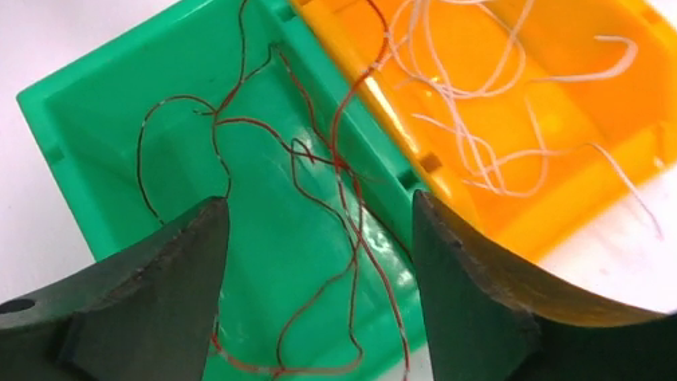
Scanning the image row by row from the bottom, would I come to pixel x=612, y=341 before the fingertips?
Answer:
yes
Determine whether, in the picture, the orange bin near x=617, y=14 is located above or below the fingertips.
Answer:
above
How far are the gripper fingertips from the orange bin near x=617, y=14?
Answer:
157 mm
